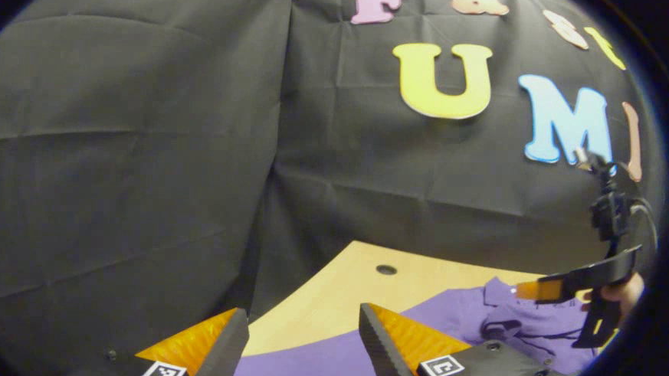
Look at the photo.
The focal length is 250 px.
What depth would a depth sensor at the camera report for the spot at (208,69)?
72.8 cm
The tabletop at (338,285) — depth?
50.9 cm
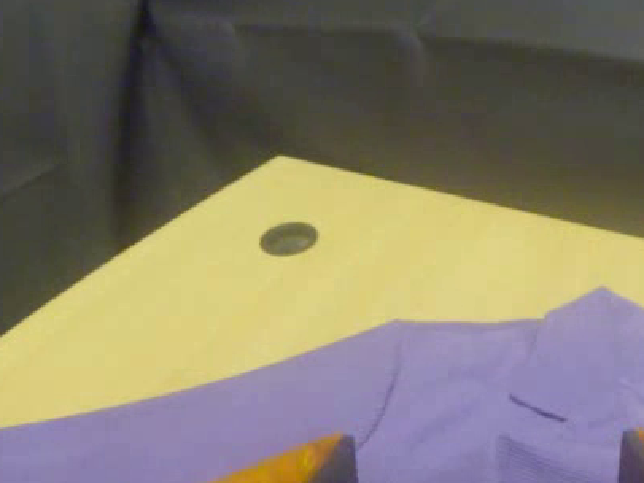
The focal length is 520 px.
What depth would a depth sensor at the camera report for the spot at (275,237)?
47.8 cm
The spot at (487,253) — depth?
41.2 cm
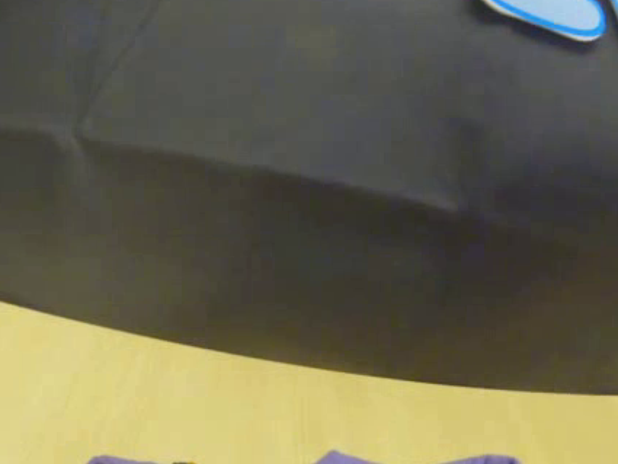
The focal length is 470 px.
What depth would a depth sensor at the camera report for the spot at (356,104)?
35.8 cm
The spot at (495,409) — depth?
43.5 cm
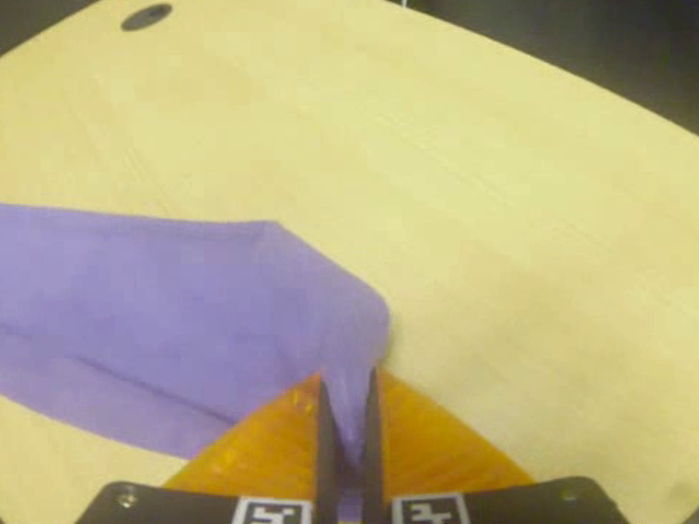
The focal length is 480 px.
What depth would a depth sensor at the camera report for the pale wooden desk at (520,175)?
20.5 cm
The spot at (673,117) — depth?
41.7 cm
